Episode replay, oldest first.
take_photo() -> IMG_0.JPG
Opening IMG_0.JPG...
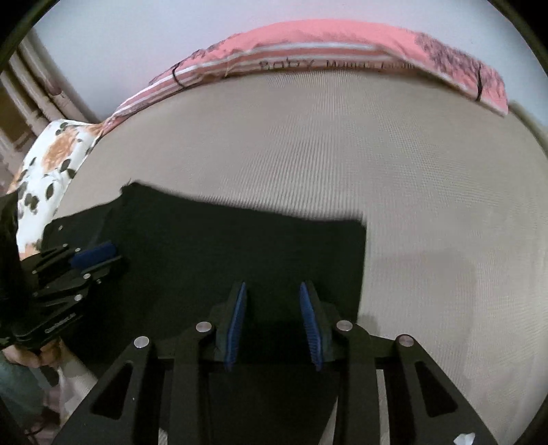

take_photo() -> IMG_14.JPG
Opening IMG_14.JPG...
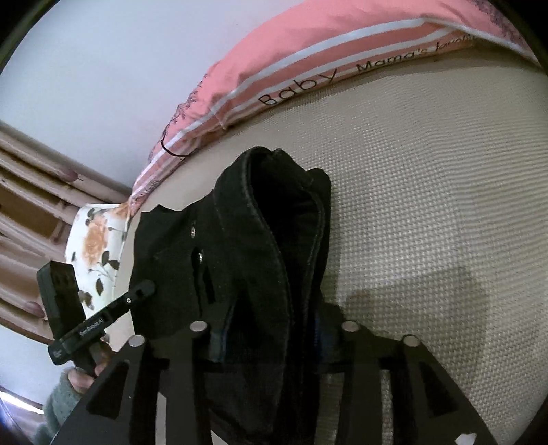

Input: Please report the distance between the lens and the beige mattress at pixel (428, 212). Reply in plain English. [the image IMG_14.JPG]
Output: Roughly 9.3 cm.
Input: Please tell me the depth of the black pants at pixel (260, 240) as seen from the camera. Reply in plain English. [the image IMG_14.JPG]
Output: The depth is 8.7 cm.
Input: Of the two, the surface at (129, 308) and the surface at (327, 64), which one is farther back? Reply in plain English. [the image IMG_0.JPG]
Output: The surface at (327, 64) is deeper.
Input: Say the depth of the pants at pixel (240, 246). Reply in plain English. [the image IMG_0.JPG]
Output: About 15.0 cm from the camera.
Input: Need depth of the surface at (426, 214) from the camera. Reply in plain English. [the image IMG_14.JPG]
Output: 9.4 cm, roughly.
